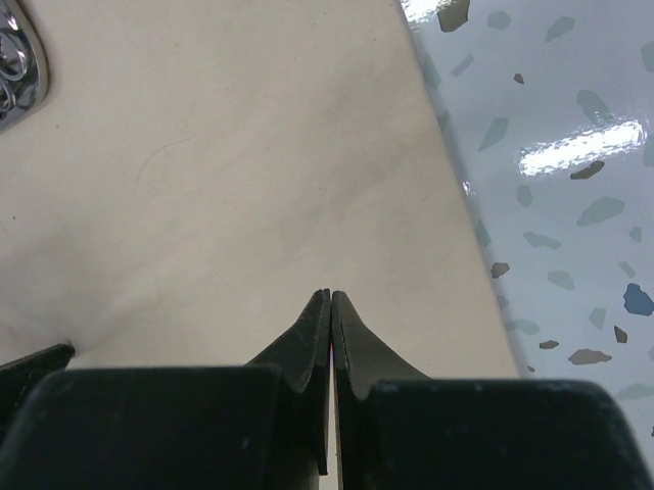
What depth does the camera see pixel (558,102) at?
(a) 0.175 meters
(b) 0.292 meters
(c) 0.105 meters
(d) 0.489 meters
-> a
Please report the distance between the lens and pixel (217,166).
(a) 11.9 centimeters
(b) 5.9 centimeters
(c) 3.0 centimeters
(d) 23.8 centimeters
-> d
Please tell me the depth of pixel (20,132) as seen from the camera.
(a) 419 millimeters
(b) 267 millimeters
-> b
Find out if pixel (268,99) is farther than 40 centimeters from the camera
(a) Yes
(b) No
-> b
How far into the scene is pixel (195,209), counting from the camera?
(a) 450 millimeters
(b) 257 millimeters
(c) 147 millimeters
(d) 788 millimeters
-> b
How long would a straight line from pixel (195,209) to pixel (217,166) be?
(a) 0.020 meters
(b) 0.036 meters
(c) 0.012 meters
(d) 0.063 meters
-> b
